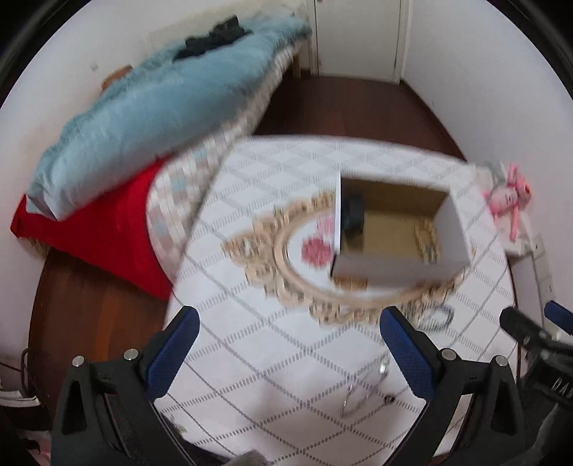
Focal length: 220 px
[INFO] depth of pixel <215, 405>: 8 inches
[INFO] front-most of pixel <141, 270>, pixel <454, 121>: Pixel <141, 270>
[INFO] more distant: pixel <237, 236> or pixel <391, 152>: Pixel <391, 152>
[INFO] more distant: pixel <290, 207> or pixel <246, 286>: Pixel <290, 207>
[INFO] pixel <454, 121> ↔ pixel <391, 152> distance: 45 inches
